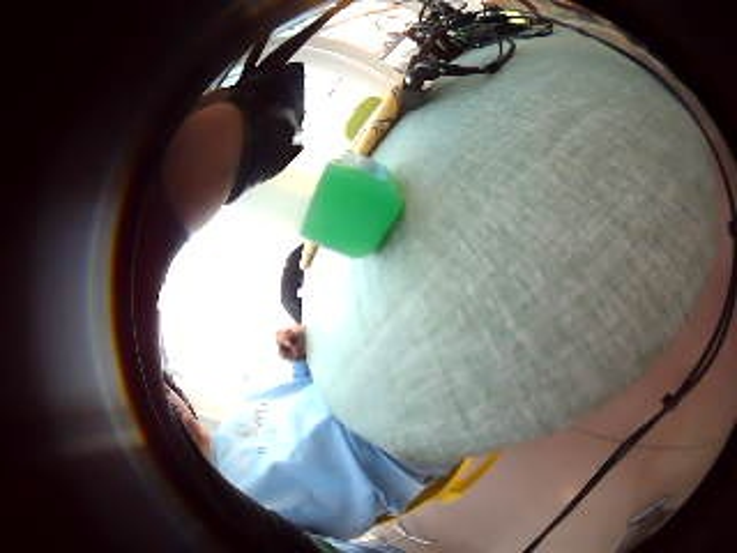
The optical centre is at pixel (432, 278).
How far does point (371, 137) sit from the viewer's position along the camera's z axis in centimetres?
21.0
